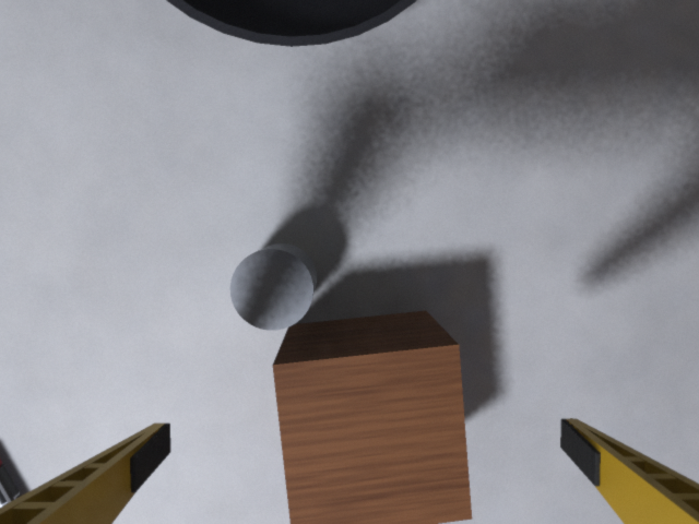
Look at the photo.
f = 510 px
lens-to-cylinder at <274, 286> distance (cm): 17
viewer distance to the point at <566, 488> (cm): 22
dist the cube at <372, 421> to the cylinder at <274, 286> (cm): 5
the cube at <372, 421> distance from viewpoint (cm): 15
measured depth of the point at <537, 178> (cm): 21
